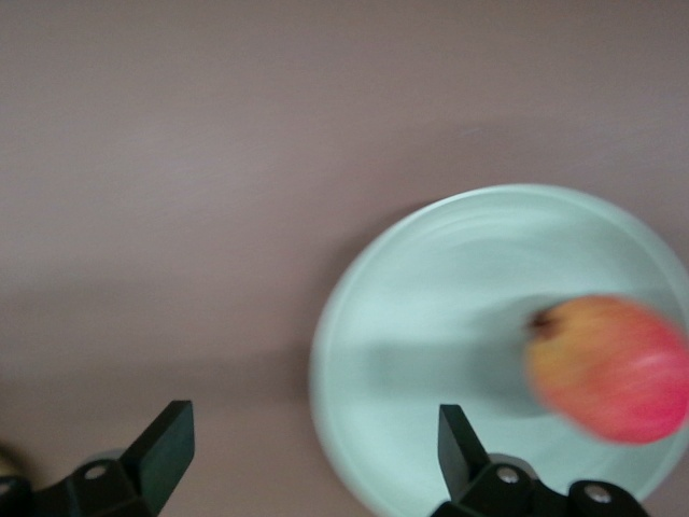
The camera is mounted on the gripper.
1. Sweeping right in the camera image, does the gripper travel away from or toward the red fruit @ column 605, row 368?
Toward.
2. To tap the red fruit @ column 605, row 368 on the edge nearest to the gripper, which edge should the gripper aim for, left or right as seen by the camera?
Left.
